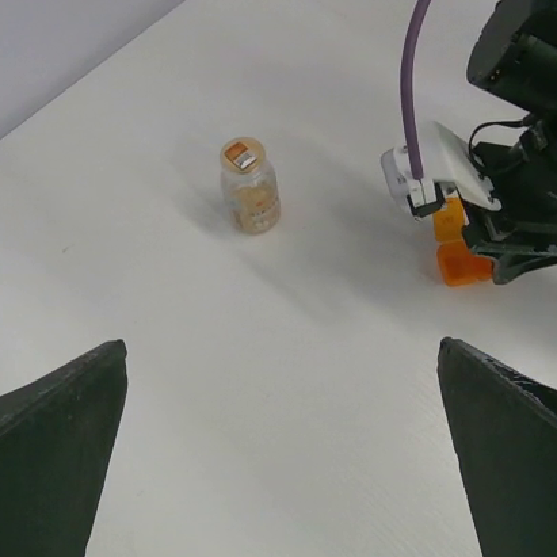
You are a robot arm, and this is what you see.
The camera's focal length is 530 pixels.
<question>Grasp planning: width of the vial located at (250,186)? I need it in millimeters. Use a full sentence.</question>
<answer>A gripper closing on the vial located at (250,186) needs an opening of about 48 millimeters.</answer>
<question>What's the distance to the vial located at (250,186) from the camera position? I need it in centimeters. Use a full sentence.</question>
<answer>The z-distance from the camera to the vial located at (250,186) is 46.6 centimeters.</answer>
